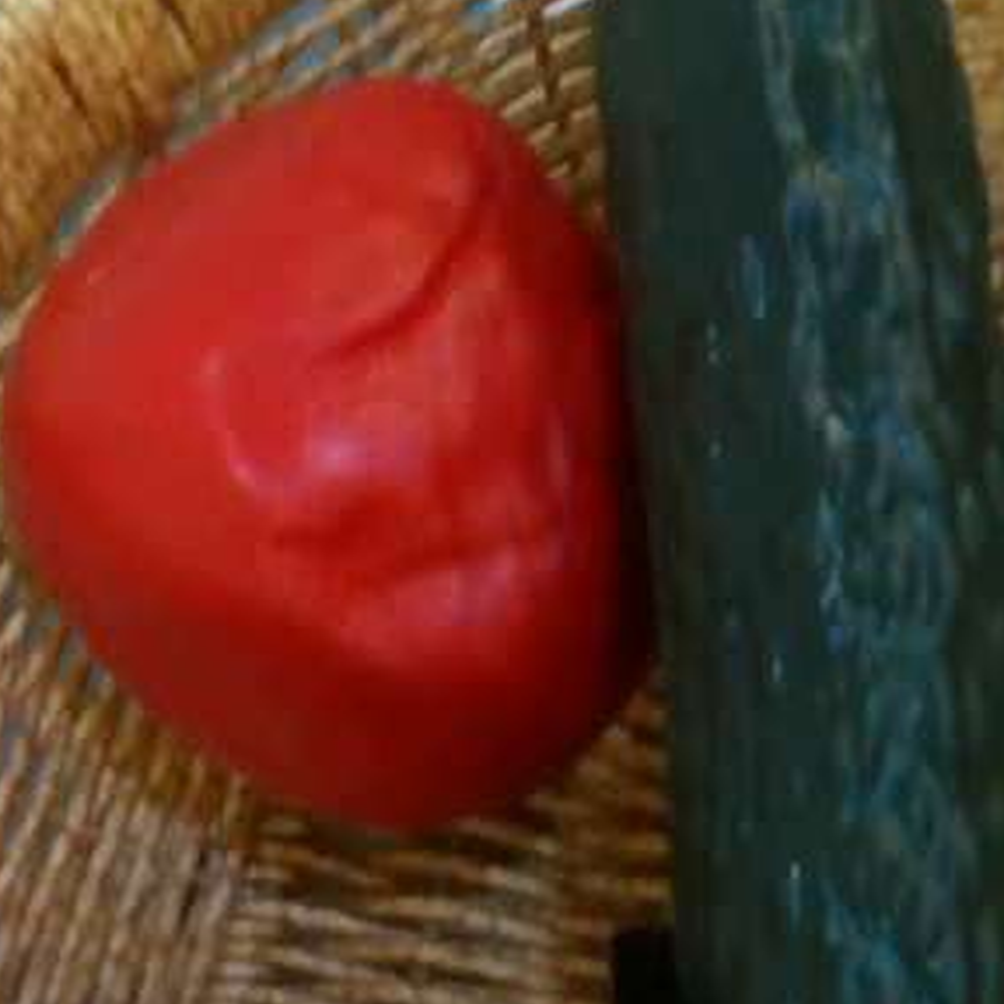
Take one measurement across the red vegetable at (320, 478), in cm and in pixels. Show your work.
True span ≈ 7.4 cm
Edges: (276, 110), (362, 818)
Span in the image = √((362 − 276)² + (818 − 110)²) = 713 px
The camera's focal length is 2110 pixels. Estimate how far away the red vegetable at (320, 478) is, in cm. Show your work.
Distance = focal length × true span / span in the image = 2110 × 7.4 / 713 = 21.9 cm
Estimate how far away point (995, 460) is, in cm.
15.0
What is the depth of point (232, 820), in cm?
25.1
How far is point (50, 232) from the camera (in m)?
0.229
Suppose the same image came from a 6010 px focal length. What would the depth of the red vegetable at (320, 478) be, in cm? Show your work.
Distance = focal length × true span / span in the image = 6010 × 7.4 / 713 = 62.4 cm
